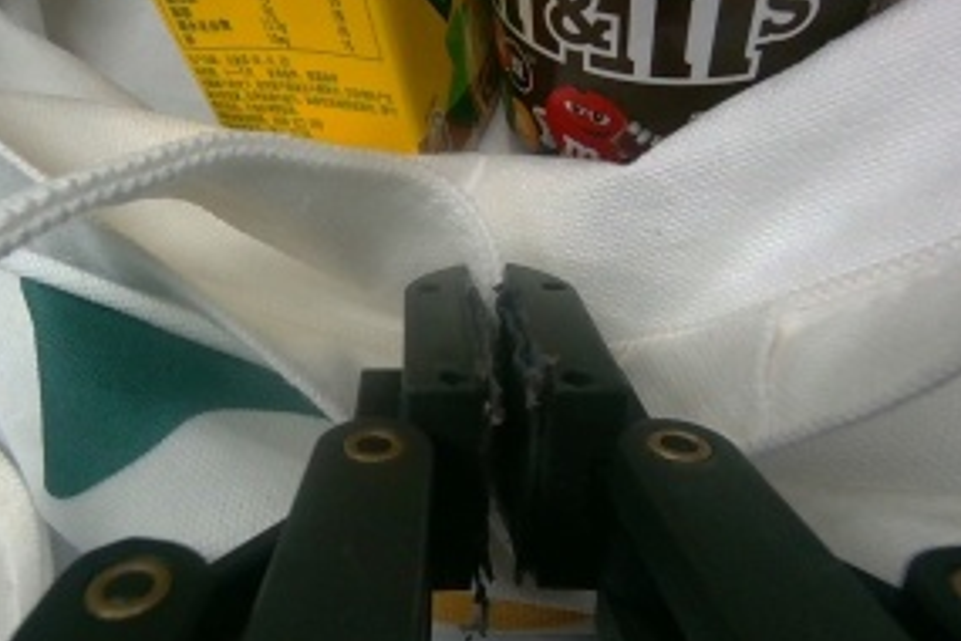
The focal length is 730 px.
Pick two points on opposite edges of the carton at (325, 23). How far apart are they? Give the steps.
True size ≈ 5.0 cm
Edge pixels: (166, 23), (463, 23)
Size in pixels = 463 - 166 = 297 px
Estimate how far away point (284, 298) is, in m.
0.11
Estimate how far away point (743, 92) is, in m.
0.10
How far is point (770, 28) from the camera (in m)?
0.10
